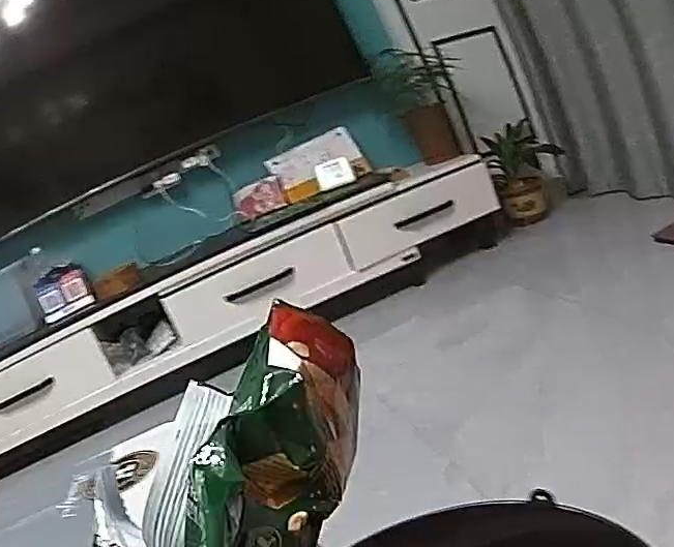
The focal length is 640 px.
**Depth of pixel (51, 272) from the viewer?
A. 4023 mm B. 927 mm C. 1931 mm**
C

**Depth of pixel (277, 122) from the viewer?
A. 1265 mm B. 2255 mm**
B

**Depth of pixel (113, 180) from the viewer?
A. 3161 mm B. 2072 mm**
B

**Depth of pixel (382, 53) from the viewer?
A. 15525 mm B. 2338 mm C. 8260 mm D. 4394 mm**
B

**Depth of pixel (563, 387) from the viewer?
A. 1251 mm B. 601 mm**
A

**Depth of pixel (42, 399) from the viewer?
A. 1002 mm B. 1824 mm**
B

